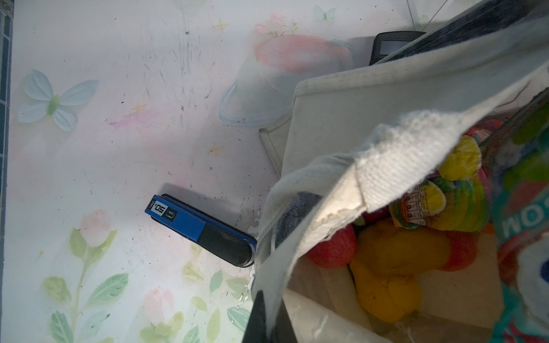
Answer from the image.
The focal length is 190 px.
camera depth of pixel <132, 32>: 32.9 cm
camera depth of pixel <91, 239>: 26.3 cm
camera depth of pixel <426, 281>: 21.0 cm
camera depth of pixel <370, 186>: 6.2 cm
